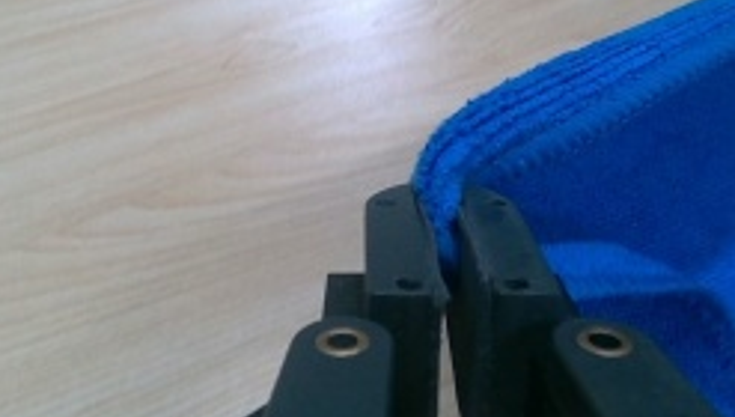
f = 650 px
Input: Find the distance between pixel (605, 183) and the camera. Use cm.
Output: 16.2
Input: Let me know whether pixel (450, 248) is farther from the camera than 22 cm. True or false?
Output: False
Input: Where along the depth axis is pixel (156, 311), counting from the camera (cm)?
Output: 18.8
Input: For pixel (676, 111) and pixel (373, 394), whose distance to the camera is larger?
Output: pixel (676, 111)
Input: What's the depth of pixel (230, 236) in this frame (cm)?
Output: 20.6
